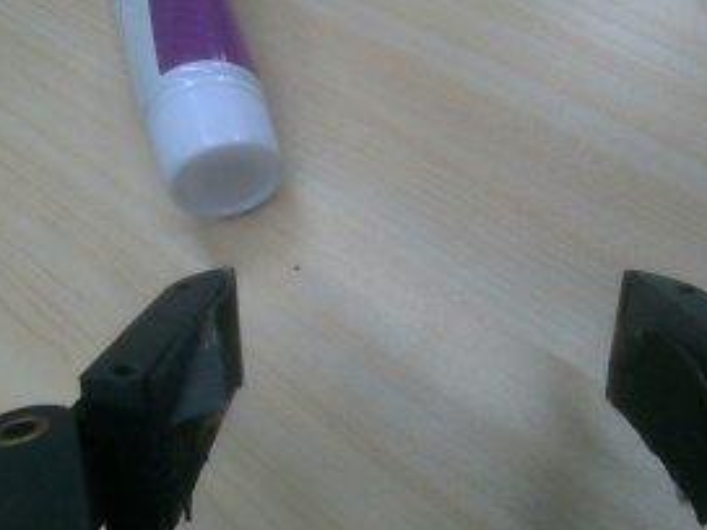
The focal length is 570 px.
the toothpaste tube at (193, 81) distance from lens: 12.3 centimetres
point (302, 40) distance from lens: 16.7 centimetres
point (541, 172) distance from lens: 14.2 centimetres
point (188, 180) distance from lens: 12.4 centimetres
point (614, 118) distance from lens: 14.6 centimetres
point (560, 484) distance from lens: 11.3 centimetres
